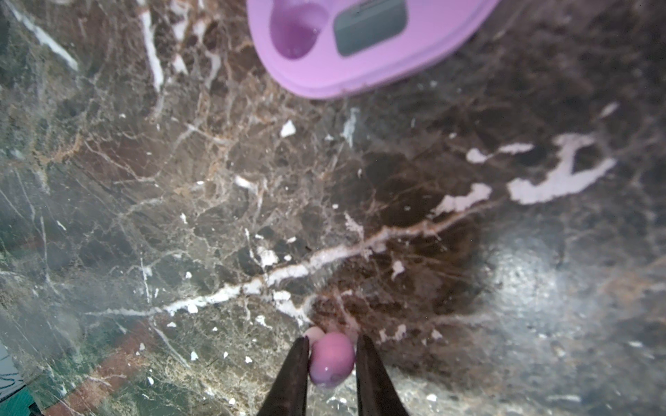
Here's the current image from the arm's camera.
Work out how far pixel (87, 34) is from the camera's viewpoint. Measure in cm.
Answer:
~10.4 centimeters
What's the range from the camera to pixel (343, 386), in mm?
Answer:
~108 millimeters
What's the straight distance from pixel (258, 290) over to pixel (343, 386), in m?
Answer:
~0.057 meters
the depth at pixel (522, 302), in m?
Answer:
~0.071 meters
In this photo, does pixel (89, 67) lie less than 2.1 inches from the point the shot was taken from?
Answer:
No
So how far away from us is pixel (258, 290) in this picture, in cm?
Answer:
~11.0 centimeters
